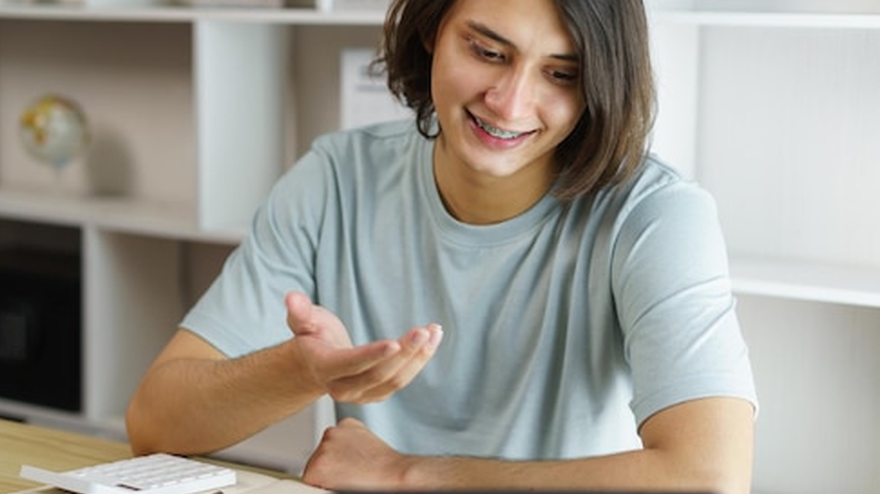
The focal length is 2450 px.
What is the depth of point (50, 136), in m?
3.760
